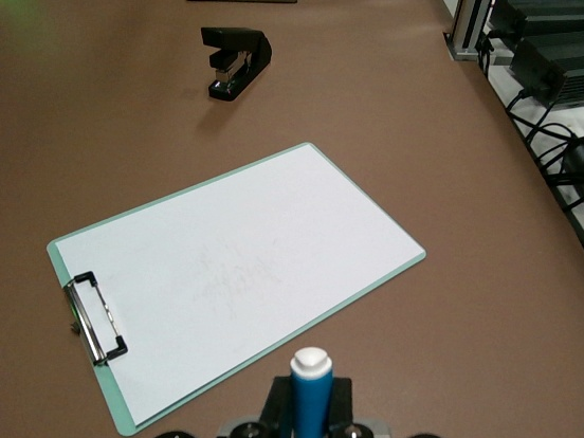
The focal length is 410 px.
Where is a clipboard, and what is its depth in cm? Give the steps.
Location: (186, 286)
Edges: (83, 341), (390, 218)
Size in pixels = √((390 − 83)² + (341 − 218)²) = 331 px
Actual size ≈ 30.8 cm
Depth = focal length × actual size / size in pixels = 410 × 30.8 / 331 = 38.2 cm
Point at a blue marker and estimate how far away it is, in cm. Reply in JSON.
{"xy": [311, 364], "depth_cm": 13.8}
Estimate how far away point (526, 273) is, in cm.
41.4
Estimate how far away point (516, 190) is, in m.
0.49
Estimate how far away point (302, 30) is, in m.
0.72
